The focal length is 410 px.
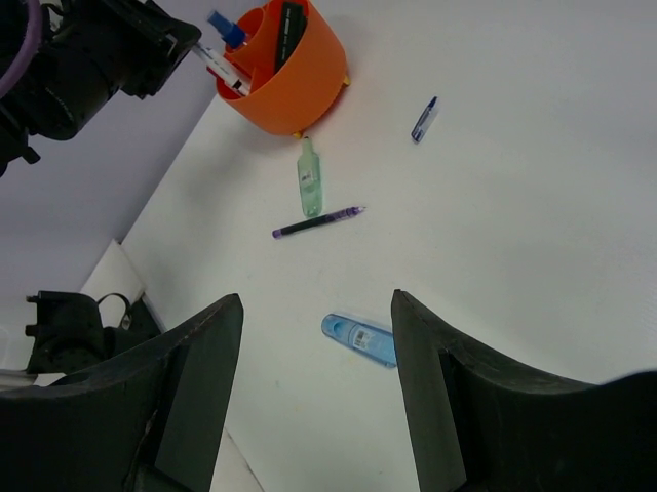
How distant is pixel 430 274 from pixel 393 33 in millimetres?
310

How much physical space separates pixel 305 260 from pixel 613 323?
0.895 feet

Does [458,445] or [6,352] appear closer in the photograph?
[458,445]

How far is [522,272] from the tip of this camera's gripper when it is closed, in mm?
208

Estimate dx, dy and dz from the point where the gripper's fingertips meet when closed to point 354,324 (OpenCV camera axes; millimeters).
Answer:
(26, 47, 206)

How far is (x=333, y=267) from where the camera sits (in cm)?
40.5

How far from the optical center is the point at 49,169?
2.027ft

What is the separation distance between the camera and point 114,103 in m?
0.633

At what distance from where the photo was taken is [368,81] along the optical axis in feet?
1.553

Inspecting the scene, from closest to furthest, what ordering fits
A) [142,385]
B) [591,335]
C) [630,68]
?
[142,385]
[591,335]
[630,68]

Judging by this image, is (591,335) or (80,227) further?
(80,227)

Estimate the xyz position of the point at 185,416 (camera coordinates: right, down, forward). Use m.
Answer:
(-0.033, 0.038, 0.091)

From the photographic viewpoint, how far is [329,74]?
451 millimetres

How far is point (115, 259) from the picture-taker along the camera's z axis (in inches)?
27.07

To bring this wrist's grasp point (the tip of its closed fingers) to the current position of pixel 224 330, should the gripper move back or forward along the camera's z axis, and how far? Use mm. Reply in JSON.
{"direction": "back", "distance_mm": 27}

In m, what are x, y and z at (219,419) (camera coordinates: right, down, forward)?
(-0.032, 0.050, 0.117)

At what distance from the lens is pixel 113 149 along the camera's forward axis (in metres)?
0.660

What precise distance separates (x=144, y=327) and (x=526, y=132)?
0.518 m

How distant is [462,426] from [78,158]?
2.380 feet

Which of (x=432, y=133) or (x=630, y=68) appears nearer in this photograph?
(x=630, y=68)

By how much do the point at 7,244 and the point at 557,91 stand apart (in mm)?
764

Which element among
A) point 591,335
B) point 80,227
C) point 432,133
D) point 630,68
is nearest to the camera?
point 591,335

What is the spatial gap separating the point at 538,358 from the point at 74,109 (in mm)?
381

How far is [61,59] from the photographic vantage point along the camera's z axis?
300 millimetres

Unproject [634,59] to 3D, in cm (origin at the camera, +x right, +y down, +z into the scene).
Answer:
(23.0, -14.3, 30.3)

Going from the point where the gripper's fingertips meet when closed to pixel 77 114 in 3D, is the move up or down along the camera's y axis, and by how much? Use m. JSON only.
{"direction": "up", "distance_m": 0.123}

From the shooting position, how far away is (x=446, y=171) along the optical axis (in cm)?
36.7
